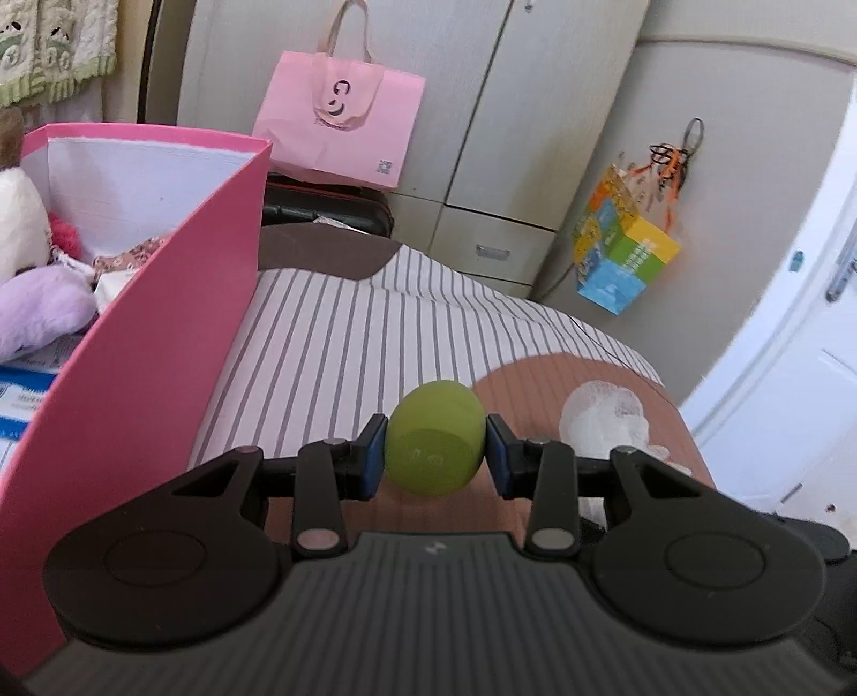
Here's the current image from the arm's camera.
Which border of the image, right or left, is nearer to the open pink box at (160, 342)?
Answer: Left
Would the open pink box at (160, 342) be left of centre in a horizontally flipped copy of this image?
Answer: No
